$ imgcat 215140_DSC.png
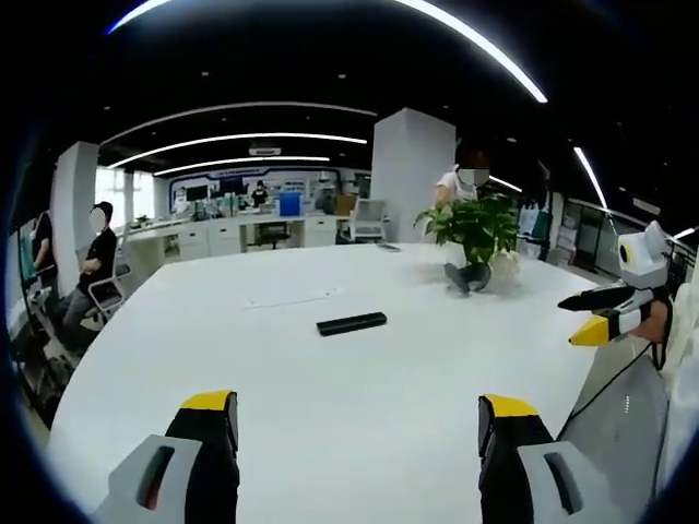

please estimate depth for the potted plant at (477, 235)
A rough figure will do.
Maybe 68 centimetres.

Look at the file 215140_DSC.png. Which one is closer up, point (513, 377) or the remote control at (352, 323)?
The closer one is point (513, 377).

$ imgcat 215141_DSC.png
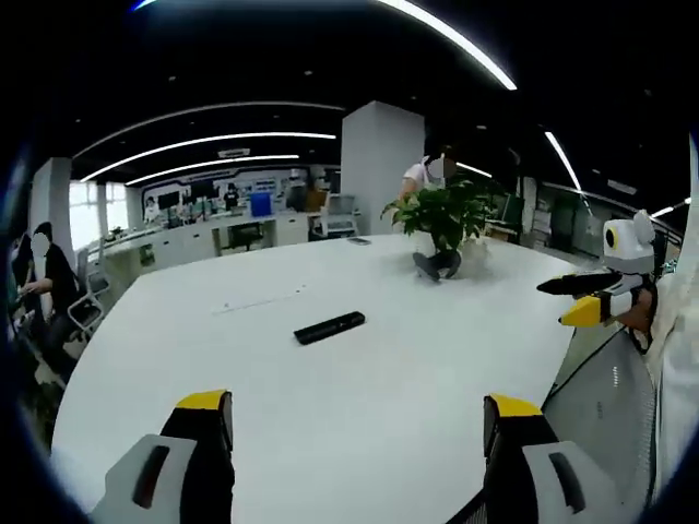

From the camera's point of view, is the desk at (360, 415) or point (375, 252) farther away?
The more distant is point (375, 252).

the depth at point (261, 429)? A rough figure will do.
I'd say 23 centimetres.

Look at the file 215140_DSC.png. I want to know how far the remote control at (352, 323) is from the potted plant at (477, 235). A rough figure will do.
I get 51 centimetres.

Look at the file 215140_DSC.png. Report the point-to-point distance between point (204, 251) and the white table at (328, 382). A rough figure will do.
Just about 248 centimetres.

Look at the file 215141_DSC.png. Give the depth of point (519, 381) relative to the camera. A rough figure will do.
Around 29 centimetres.

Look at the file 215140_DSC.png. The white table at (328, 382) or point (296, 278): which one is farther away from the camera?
Point (296, 278) is the more distant one.

